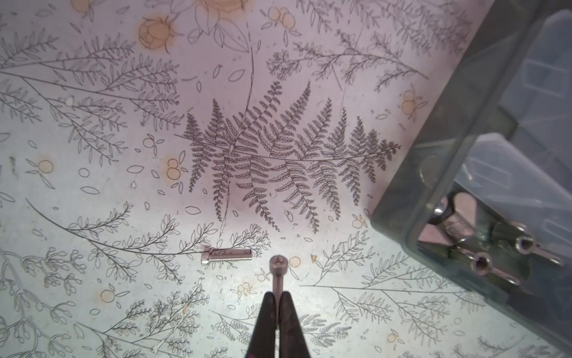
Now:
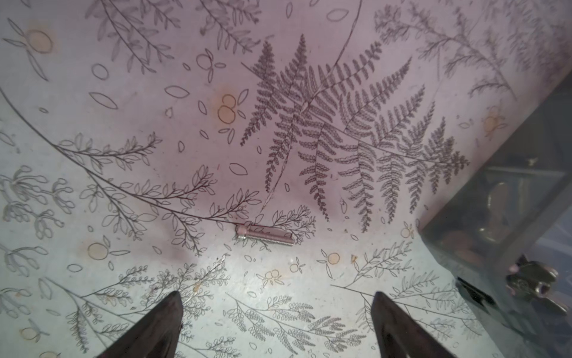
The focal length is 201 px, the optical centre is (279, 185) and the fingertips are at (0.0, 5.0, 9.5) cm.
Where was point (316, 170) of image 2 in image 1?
[256, 193]
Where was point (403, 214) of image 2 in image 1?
[349, 207]
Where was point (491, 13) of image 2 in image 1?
[372, 21]
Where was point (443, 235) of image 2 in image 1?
[390, 216]
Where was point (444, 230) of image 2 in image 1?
[390, 212]
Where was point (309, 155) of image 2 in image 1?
[246, 183]
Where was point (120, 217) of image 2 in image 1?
[117, 267]
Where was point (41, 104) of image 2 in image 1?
[54, 204]
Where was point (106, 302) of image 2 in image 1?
[121, 333]
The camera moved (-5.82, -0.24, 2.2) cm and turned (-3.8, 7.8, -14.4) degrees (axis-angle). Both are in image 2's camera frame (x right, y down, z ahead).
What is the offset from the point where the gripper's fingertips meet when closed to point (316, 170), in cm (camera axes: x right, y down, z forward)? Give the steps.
Same point in image 1: (256, 193)
Lens distortion: small
Corrected for the turn = (256, 193) rotated by (3.8, -7.8, 14.4) degrees = (228, 170)
Shift in x = 228 - 316 = -88 px
Pixels from centre = 228 - 279 = -51 px
Depth = (focal length * move right - pixels from centre * move ahead) / shift = (201 * (-5.82) - (-51) * 2.2) / (-88) = (-1169.82 - (-112.2)) / (-88) = -1057.62 / (-88) = 12.0 cm
Right of the camera = (x - centre x) * depth / focal length = (316 - 279) * 12.0 / 201 = 2.2 cm
Down from the camera = (y - centre y) * depth / focal length = (170 - 185) * 12.0 / 201 = -0.9 cm
From the fingertips = (right, down, depth) - fingertips = (2.2, -0.9, 12.0) - (0.0, 5.0, 9.5) = (2.2, -5.9, 2.5) cm
Between the fingers? no
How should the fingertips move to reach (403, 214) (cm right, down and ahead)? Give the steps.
Same point in image 1: (349, 207)
Lens distortion: small
Corrected for the turn = (349, 207) rotated by (3.8, -7.8, 14.4) degrees = (314, 206)
Shift in x = 314 - 403 = -89 px
Pixels from centre = 314 - 279 = 35 px
Depth = (focal length * move right - pixels from centre * move ahead) / shift = (201 * (-5.82) - 35 * 2.2) / (-89) = (-1169.82 - 77) / (-89) = -1246.82 / (-89) = 14.0 cm
Right of the camera = (x - centre x) * depth / focal length = (403 - 279) * 14.0 / 201 = 8.6 cm
Down from the camera = (y - centre y) * depth / focal length = (214 - 185) * 14.0 / 201 = 2.0 cm
From the fingertips = (right, down, depth) - fingertips = (8.6, 2.0, 14.0) - (0.0, 5.0, 9.5) = (8.6, -3.0, 4.5) cm
Between the fingers? no
